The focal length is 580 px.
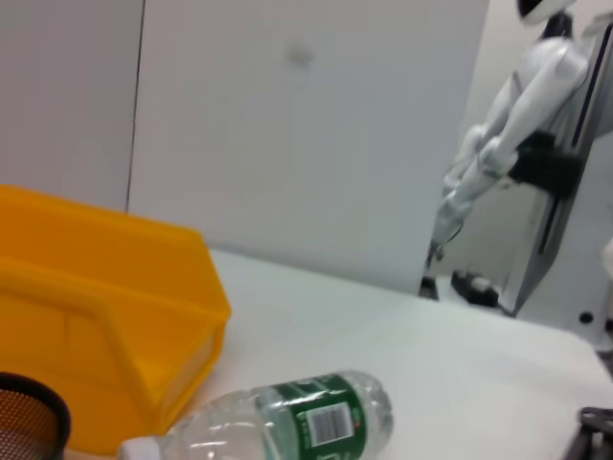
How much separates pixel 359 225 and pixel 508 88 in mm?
1441

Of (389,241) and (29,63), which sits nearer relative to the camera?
(29,63)

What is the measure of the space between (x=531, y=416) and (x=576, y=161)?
1.509 m

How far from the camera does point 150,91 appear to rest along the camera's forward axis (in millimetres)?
733

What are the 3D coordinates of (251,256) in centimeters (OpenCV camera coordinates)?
(-6.5, 3.2, 77.3)

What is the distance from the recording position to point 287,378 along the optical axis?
1.625ft

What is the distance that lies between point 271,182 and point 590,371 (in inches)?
16.46

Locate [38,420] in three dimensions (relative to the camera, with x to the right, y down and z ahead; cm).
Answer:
(-11.8, 8.5, 26.6)

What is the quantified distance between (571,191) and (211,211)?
145.1cm

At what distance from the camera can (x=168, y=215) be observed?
775 mm

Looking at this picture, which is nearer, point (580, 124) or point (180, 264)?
point (180, 264)

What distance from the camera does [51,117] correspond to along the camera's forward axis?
1.900 feet

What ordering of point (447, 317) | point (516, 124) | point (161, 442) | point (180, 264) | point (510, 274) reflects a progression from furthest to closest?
point (510, 274)
point (516, 124)
point (447, 317)
point (180, 264)
point (161, 442)

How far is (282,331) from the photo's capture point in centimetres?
57.5

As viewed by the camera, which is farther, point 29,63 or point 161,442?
point 29,63

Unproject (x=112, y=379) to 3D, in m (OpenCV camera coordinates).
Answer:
(-0.109, 0.085, 0.342)

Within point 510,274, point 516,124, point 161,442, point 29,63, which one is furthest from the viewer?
point 510,274

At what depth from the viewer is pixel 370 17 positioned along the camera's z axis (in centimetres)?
67.8

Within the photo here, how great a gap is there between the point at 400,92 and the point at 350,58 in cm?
7.2

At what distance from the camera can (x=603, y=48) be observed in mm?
1744

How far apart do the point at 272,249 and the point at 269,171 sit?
10.4 centimetres

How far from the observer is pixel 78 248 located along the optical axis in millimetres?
471

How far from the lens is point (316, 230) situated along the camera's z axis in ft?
2.467
